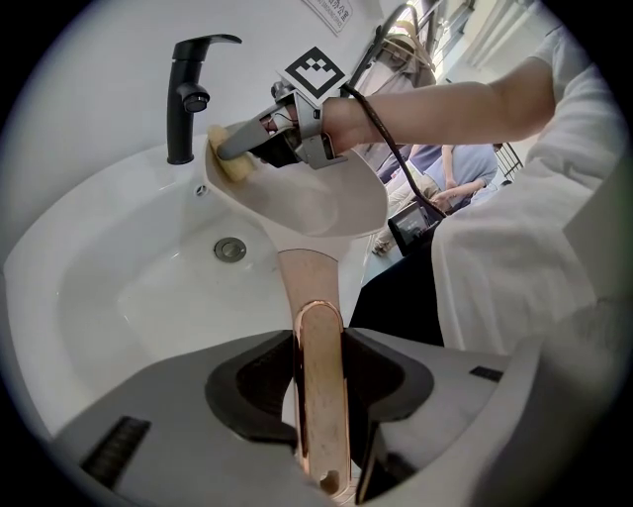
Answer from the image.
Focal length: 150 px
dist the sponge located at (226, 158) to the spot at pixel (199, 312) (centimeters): 22.8
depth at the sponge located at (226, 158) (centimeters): 16.0
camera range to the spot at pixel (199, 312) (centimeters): 18.7
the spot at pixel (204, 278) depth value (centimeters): 21.7
